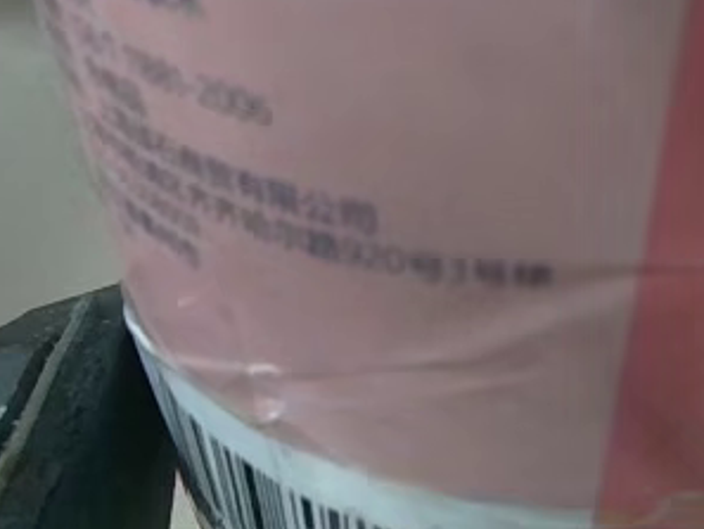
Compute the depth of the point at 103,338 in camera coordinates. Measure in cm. 7.5
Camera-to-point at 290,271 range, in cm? 5.3
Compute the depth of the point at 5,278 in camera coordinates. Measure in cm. 15.2
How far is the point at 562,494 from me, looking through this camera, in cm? 5.4
